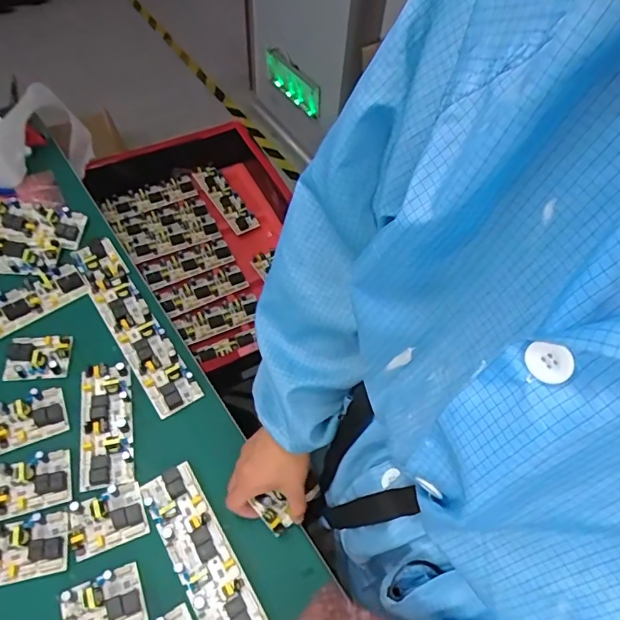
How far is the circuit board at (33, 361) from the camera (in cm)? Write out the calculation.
Edge pixels: (5, 360), (71, 356)
Actual span: about 8.9 cm
Apparent span = sqrt((71 - 5)^2 + (360 - 356)^2) = 66 px
Focal length: about 490 px
Distance = focal length * actual span / apparent span = 490 * 8.9 / 66 = 66.1 cm
